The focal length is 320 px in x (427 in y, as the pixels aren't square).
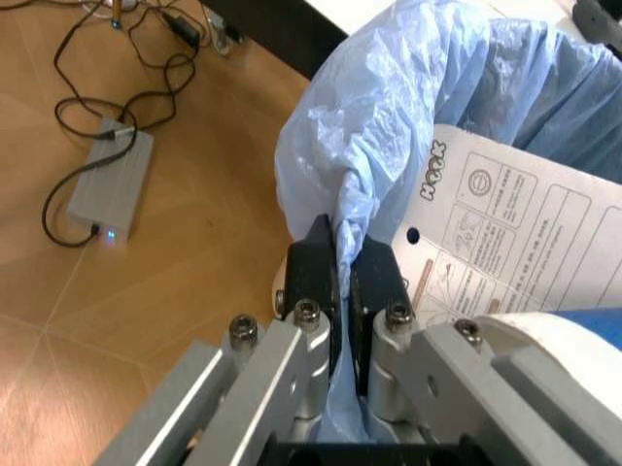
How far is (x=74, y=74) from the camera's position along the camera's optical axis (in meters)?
0.948

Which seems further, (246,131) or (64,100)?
(246,131)

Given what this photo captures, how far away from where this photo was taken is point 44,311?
27.86 inches

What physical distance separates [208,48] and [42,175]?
69.9 cm

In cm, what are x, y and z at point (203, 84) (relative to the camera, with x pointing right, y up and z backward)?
(-39.8, 42.3, -117.6)

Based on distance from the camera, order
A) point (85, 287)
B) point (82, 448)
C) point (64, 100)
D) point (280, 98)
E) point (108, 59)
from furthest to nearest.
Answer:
point (280, 98), point (108, 59), point (64, 100), point (85, 287), point (82, 448)

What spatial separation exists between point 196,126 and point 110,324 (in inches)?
22.19

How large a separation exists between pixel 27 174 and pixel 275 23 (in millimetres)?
916

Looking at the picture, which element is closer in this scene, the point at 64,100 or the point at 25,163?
the point at 25,163

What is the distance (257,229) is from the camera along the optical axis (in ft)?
3.445

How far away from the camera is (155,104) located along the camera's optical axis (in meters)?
1.045

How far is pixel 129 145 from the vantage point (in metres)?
0.900

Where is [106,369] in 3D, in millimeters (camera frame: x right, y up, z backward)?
(-470, -232, -722)

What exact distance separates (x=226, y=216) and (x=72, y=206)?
1.321ft

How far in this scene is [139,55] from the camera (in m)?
1.087

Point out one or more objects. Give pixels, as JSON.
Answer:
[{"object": "crinkled light-blue bag", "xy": [389, 127]}, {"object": "printed white card", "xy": [505, 228]}]

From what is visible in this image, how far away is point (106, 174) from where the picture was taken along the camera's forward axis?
0.845 metres

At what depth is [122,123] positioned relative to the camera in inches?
35.76
